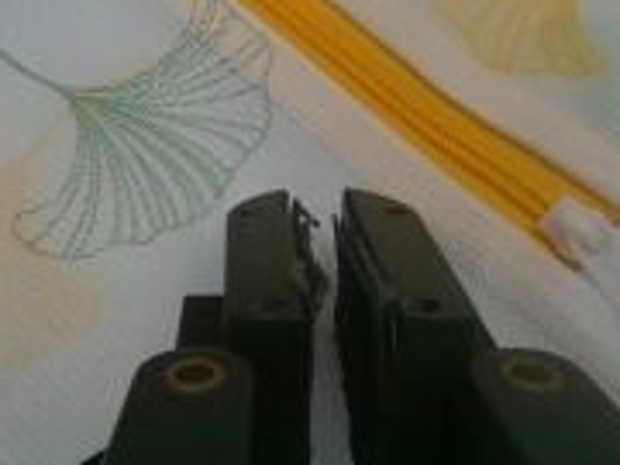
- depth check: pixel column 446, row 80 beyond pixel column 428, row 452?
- Yes.
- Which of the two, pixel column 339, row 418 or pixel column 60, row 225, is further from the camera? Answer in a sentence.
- Pixel column 60, row 225 is the farther one.
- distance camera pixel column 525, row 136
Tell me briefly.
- Depth: 12 cm.
